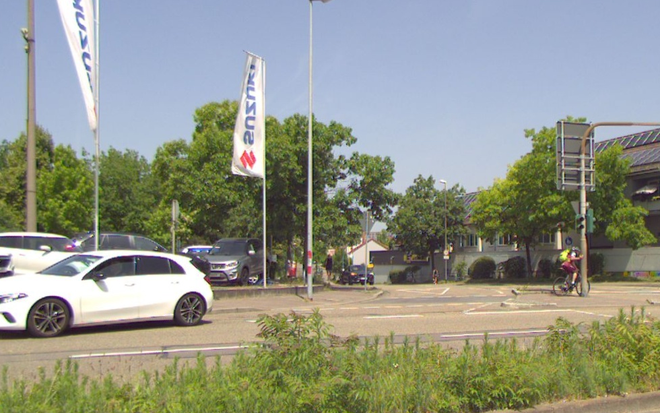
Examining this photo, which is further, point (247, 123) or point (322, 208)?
point (322, 208)

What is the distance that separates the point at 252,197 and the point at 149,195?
51108mm

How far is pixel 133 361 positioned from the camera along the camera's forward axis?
27.9ft

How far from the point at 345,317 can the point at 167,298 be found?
3778mm

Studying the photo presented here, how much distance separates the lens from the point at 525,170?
157 ft

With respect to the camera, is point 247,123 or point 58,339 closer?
point 58,339

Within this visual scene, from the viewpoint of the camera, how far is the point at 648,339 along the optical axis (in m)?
7.82

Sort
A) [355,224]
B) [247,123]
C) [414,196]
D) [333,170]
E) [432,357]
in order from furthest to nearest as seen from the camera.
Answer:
1. [414,196]
2. [333,170]
3. [355,224]
4. [247,123]
5. [432,357]

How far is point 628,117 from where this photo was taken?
973 inches

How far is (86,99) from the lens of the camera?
1670 centimetres

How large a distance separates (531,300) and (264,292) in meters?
8.80

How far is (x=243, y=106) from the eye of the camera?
23483mm

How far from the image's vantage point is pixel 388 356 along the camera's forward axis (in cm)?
658

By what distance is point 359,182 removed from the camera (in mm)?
32610

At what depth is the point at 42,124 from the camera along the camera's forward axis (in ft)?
215

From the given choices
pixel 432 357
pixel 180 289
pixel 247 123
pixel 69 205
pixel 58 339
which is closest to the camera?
pixel 432 357

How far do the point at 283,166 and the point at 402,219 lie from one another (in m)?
40.8

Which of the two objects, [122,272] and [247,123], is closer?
[122,272]

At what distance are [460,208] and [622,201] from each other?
2666 centimetres

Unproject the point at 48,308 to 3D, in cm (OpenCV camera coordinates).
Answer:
(-461, 162, 1113)

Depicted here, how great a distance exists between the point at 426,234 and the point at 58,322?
2436 inches

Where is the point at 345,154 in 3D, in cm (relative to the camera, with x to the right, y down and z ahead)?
(79, -234, 3185)

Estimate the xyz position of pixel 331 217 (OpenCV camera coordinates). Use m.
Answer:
(0.09, 0.48, 29.93)
